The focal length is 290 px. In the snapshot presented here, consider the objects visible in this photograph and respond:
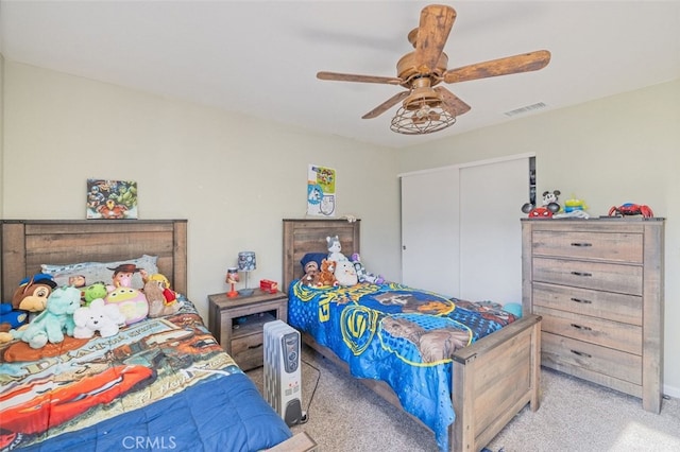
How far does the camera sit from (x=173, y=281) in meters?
2.51

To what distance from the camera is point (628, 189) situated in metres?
2.46

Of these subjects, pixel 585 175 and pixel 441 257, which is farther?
pixel 441 257

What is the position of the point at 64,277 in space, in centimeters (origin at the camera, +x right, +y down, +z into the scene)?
(-182, 34, 194)

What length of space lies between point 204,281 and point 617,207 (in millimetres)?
3600

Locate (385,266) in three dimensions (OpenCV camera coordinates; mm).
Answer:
(643, 583, 4188)

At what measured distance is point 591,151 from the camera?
8.69 feet

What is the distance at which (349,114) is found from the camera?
9.61 feet

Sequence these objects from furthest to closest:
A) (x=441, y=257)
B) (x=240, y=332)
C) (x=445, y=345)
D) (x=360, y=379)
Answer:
1. (x=441, y=257)
2. (x=240, y=332)
3. (x=360, y=379)
4. (x=445, y=345)

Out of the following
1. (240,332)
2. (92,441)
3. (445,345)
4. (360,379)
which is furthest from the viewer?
(240,332)

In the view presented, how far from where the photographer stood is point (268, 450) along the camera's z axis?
90cm

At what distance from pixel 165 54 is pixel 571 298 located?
11.5 feet

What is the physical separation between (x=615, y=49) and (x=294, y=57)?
2.02m

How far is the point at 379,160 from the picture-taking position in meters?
4.14

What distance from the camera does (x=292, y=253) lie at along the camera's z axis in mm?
3191

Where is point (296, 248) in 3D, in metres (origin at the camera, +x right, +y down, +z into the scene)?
(-0.47, 0.25, 3.24)

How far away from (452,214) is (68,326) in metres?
3.67

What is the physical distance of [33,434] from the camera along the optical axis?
0.91 m

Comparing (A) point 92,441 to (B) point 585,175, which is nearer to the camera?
(A) point 92,441

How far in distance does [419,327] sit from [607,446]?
4.26ft

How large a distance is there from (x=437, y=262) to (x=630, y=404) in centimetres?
210

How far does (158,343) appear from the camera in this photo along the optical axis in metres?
1.57

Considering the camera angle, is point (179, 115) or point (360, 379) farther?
point (179, 115)
